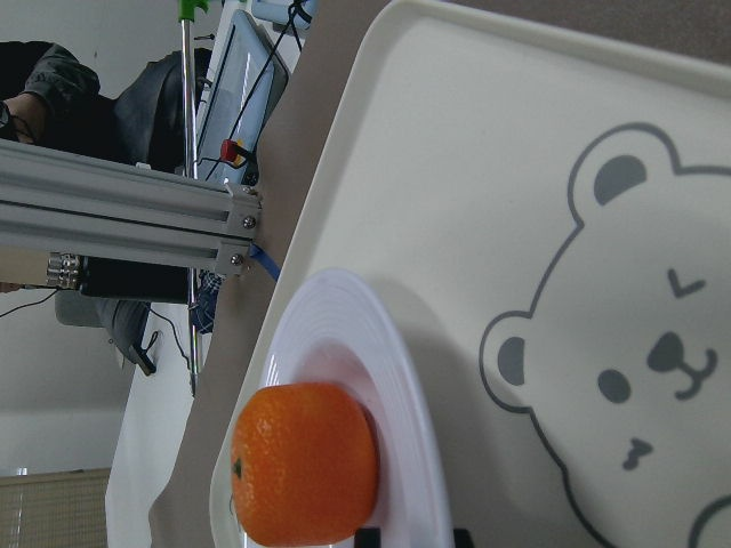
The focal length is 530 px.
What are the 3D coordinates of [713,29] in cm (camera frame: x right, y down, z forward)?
(9.6, -6.8, 14.6)

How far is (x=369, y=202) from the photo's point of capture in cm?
28.1

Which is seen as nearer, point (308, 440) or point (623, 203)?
point (623, 203)

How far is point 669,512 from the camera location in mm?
139

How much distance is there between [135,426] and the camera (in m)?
1.21

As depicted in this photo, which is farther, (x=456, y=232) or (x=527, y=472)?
(x=456, y=232)

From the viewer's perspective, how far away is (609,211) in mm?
164

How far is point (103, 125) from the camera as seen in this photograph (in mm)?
1390

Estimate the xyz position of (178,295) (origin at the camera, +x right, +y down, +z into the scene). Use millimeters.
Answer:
(-298, 36, 838)

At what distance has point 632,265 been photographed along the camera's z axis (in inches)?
6.12

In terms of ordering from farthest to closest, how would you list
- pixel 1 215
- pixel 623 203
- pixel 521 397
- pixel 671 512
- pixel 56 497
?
pixel 56 497 → pixel 1 215 → pixel 521 397 → pixel 623 203 → pixel 671 512

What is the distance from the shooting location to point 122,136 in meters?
1.35

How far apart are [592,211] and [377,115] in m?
0.15

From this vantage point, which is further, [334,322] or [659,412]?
[334,322]

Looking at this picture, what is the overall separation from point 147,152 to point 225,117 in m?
0.58

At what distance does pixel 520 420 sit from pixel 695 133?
104 mm

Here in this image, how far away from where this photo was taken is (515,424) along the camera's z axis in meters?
0.18

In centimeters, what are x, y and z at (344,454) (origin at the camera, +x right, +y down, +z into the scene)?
(-0.8, 6.8, 19.7)

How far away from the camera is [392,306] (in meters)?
0.25

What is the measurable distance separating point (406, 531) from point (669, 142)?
0.493 ft

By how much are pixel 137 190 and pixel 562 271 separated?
0.959 feet

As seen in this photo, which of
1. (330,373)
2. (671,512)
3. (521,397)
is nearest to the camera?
(671,512)

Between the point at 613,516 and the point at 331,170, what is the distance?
0.22 m
